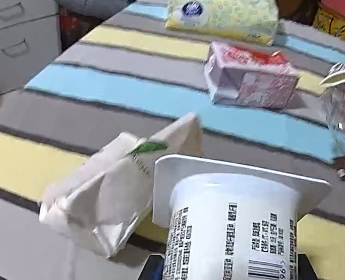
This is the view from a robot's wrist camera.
distance from camera to the crumpled white paper bag located at 118,192? 5.1 inches
Tell me the distance between the camera and the strawberry milk carton located at 251,76. 9.1 inches
depth from camera for the white yogurt cup located at 233,272 3.1 inches
Find the distance between the point at 247,103 and the camera. 9.7 inches
Which one's further back, the point at 342,218 or the point at 195,238? the point at 342,218
If I'm looking through this camera, how far away is the point at 60,263? 5.6 inches
